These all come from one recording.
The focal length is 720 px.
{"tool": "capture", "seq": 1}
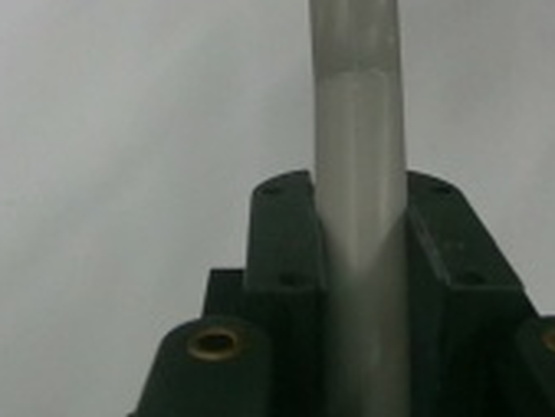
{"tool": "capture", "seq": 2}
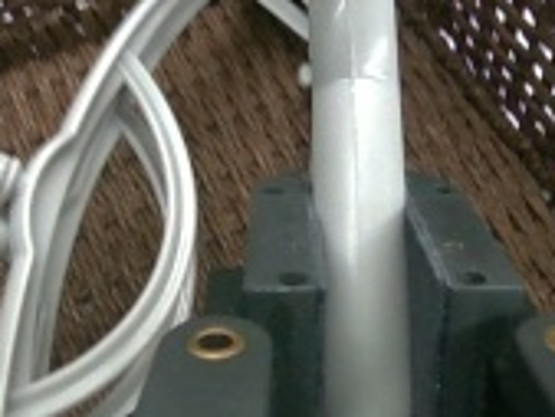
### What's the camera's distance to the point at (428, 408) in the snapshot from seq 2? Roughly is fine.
8 centimetres.

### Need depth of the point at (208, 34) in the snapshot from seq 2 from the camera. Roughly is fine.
33 centimetres.

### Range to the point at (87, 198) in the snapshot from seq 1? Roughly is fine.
29 centimetres.

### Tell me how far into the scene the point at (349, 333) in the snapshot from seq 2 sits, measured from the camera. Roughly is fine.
9 centimetres.

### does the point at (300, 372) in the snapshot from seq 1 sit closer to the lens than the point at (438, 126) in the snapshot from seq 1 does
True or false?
True.

